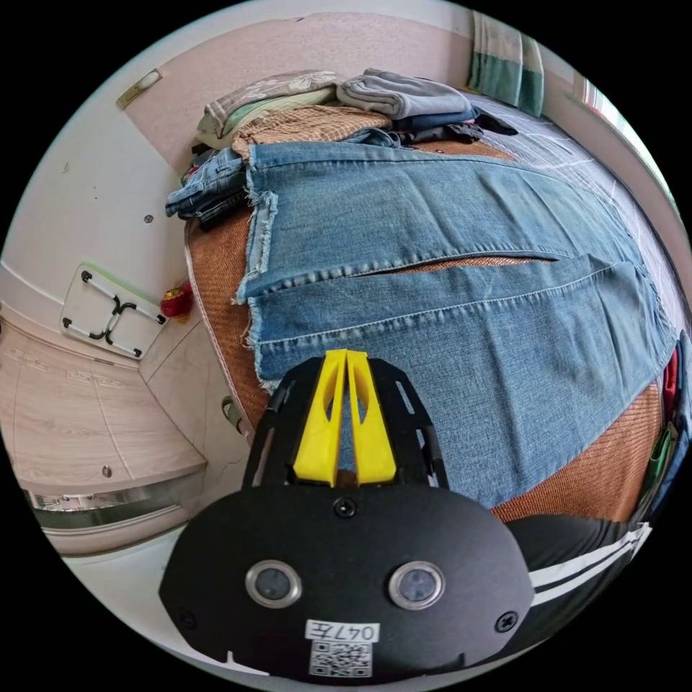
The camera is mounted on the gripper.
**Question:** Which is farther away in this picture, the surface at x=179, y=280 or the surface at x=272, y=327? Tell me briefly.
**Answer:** Probably the surface at x=179, y=280.

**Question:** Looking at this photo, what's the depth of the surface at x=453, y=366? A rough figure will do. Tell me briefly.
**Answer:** 217 mm.

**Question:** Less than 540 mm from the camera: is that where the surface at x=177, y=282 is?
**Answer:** no

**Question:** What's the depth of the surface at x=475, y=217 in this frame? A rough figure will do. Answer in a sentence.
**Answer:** It's about 259 mm away.

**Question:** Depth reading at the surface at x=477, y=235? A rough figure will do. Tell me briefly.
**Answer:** Somewhere near 250 mm.

